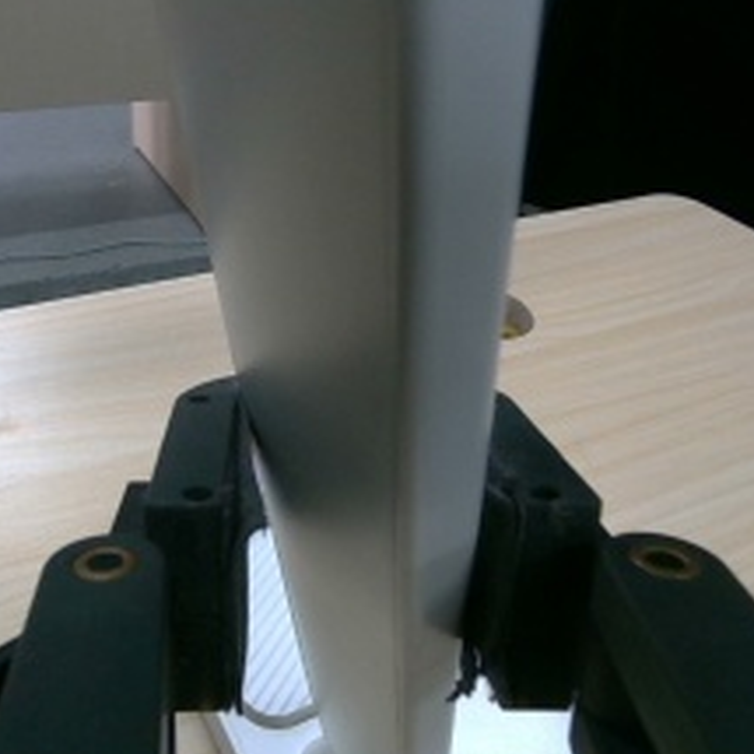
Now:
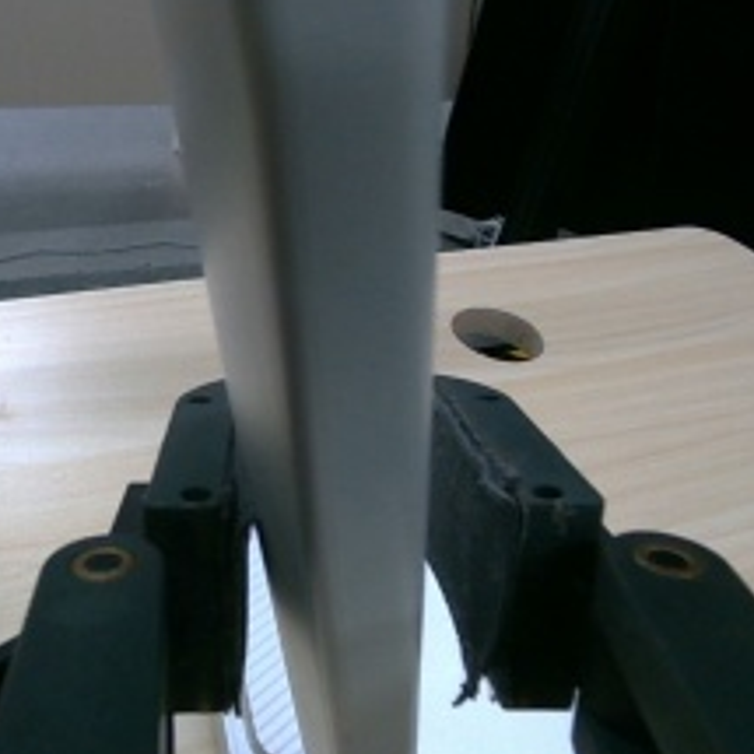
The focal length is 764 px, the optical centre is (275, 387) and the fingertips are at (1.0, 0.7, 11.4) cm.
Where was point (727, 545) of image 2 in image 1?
[725, 504]
